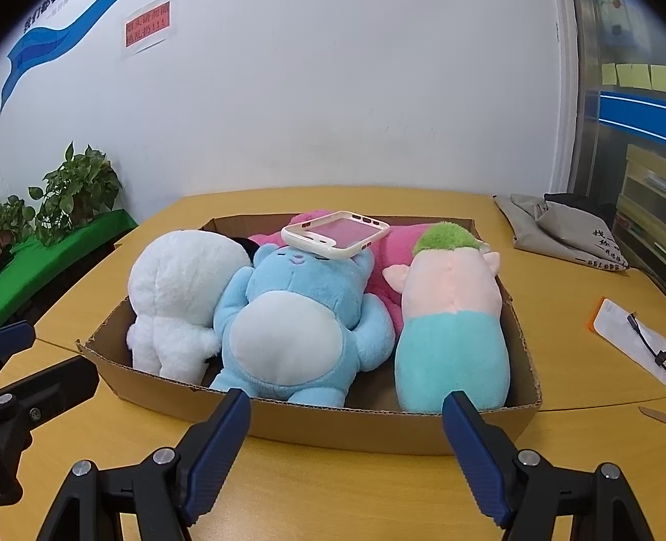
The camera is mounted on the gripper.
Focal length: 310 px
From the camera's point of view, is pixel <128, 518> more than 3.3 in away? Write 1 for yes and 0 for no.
1
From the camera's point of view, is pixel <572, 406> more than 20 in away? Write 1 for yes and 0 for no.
0
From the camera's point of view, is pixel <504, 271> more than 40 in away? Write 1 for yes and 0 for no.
0
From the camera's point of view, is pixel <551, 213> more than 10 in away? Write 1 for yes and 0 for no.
1
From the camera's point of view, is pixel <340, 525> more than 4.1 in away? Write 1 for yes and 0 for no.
1
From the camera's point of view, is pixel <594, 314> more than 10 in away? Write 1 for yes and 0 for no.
1
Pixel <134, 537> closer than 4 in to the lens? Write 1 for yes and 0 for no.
0
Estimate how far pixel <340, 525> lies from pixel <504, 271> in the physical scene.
approximately 18.6 in
